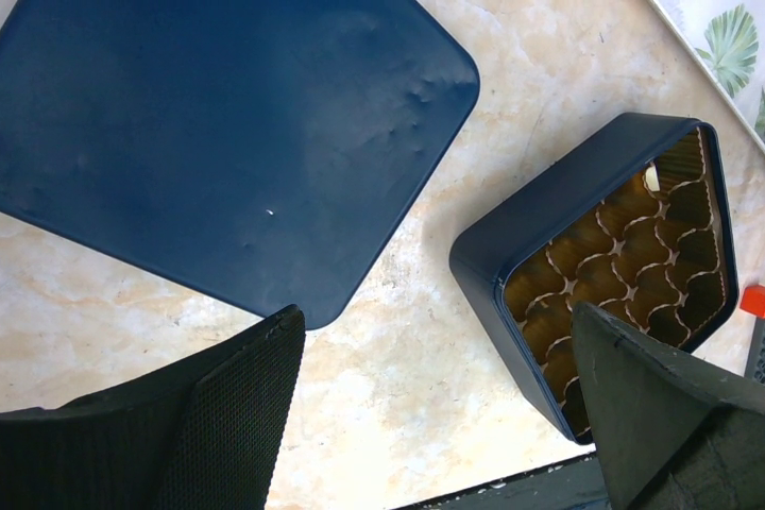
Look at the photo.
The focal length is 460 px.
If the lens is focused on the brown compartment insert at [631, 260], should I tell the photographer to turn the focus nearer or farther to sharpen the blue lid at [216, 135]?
Nearer.
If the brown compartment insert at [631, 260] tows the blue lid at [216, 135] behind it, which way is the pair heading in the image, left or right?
Right.
